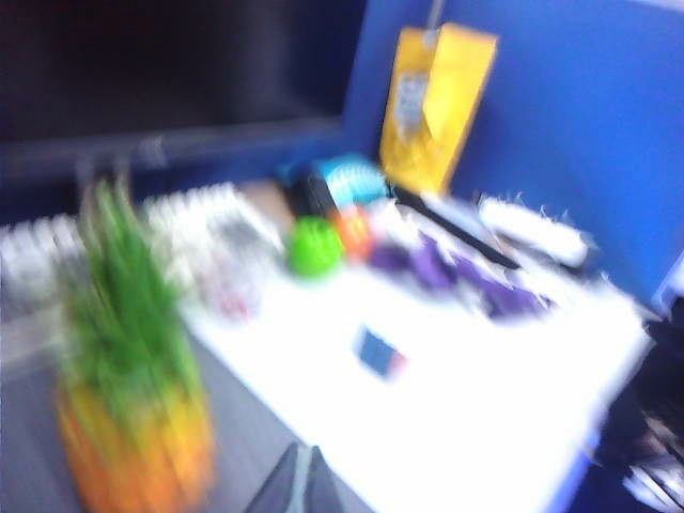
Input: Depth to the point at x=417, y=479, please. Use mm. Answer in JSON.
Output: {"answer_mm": 445}
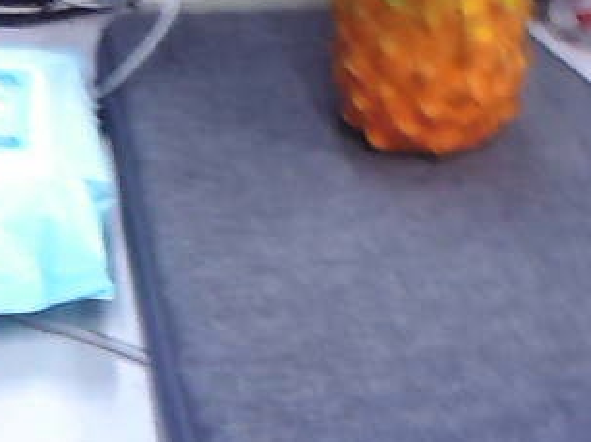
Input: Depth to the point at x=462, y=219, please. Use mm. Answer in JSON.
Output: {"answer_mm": 371}
